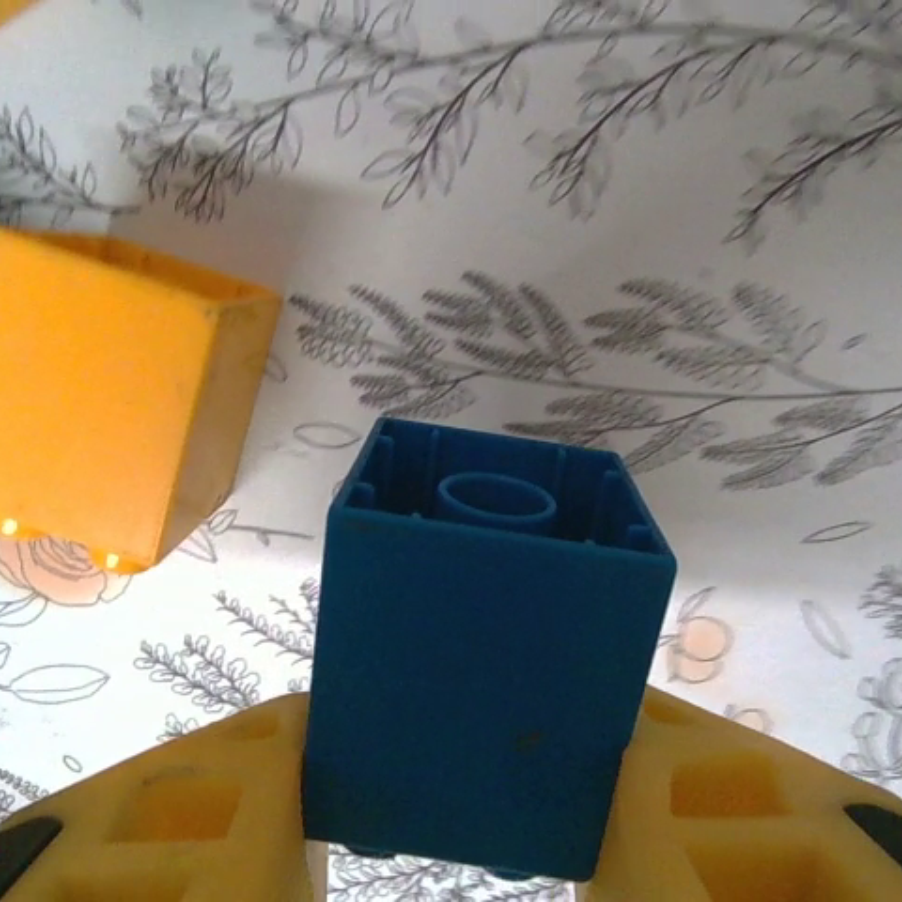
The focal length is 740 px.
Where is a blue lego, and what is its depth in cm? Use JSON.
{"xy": [498, 572], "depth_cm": 6.7}
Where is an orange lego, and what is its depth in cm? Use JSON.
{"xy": [115, 357], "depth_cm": 9.4}
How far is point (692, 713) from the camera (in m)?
0.079
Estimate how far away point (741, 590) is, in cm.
13.0
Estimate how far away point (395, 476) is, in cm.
9.5
